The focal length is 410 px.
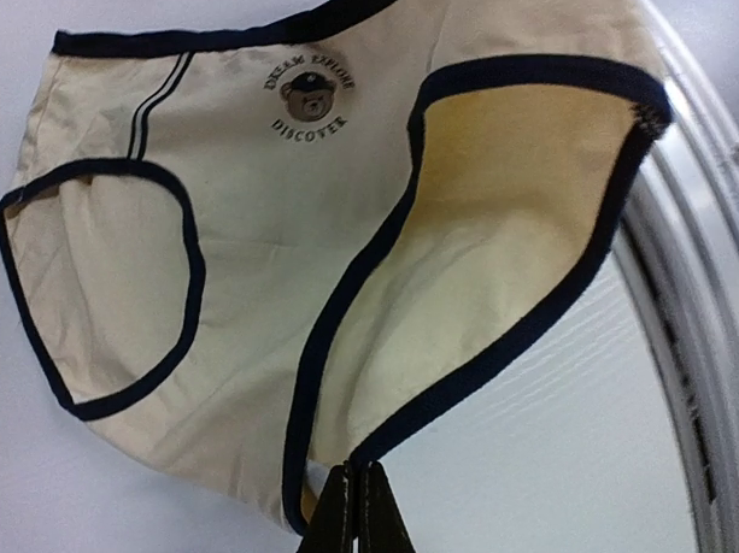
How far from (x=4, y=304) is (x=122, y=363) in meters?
0.097

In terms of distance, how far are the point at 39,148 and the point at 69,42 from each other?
0.069 m

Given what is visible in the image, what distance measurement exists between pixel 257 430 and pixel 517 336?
3.92 inches

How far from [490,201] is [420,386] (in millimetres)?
56

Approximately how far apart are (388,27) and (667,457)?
0.782 ft

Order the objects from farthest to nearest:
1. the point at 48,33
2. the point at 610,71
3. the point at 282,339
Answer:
the point at 48,33 > the point at 282,339 > the point at 610,71

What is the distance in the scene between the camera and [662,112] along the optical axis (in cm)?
7.1

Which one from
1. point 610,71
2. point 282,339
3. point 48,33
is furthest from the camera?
point 48,33

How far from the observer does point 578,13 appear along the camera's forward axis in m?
0.075

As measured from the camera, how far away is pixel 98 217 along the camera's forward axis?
16.1 centimetres

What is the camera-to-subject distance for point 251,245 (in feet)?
0.517

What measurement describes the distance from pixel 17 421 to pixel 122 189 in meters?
0.141

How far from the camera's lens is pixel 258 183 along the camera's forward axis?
0.160m

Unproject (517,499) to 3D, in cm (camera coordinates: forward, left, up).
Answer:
(15.0, -6.4, -9.5)

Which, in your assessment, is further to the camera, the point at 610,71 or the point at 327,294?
the point at 327,294

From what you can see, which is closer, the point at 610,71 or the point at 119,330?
the point at 610,71

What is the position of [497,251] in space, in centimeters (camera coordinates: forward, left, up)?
(11.1, -3.6, 0.7)

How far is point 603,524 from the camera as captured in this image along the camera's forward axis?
147 mm

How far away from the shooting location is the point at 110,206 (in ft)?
0.531

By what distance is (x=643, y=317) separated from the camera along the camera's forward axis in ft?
0.520

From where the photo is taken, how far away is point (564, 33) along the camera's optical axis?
7.5 centimetres

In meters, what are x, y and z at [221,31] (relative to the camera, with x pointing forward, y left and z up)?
(0.167, 0.072, 0.119)

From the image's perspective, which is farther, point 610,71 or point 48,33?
point 48,33
